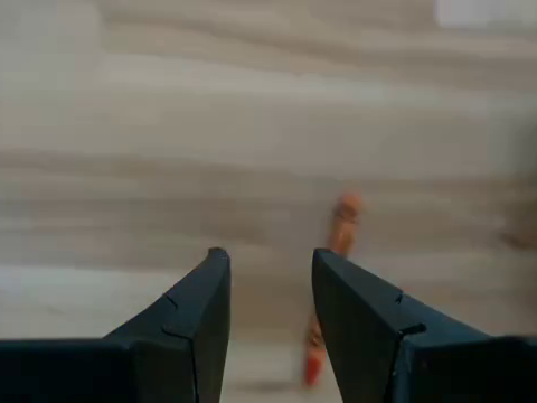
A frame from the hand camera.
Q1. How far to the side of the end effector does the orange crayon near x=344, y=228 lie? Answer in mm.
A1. right by 39 mm

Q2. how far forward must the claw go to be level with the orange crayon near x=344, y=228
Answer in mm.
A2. 67 mm

